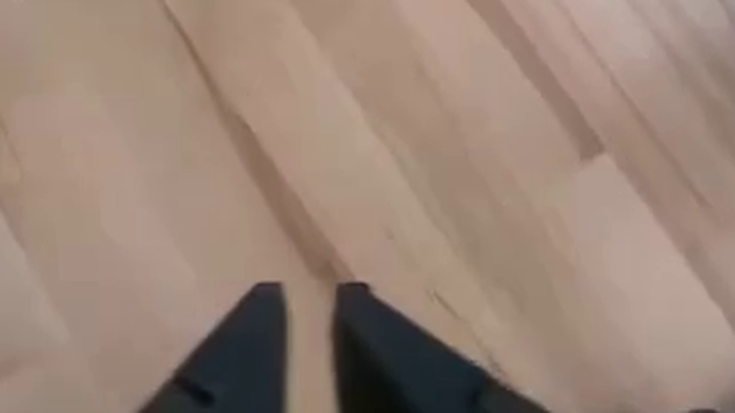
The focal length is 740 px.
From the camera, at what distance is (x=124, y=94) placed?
26.0 cm

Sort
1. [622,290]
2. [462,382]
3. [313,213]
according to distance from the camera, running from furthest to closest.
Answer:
[622,290]
[313,213]
[462,382]

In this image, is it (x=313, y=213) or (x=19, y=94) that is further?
(x=313, y=213)

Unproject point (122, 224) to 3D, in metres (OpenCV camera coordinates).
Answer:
(-0.085, 0.006, 0.247)

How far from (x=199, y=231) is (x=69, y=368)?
0.064m

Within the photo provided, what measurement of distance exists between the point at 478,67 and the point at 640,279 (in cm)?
10.9

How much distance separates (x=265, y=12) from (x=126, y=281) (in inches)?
4.77

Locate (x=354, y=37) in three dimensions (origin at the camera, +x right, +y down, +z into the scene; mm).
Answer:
(-6, -69, 304)

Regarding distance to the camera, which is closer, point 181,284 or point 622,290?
point 181,284

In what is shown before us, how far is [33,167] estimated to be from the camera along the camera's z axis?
0.240 metres

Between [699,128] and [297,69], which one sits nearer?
[297,69]

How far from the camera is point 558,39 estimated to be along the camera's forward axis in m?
0.344

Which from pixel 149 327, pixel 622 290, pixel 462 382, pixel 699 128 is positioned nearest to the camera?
pixel 462 382

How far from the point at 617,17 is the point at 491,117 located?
92 mm

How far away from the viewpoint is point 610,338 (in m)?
0.310

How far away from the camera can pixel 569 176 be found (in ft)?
1.067

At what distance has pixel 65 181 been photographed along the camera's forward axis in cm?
24.3

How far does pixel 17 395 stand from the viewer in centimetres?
21.9

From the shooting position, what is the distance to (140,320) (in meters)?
0.241

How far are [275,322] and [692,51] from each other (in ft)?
1.111

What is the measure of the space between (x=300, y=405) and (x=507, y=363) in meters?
0.083

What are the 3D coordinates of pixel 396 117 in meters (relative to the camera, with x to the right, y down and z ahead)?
(0.010, -0.036, 0.301)

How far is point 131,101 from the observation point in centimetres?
26.0
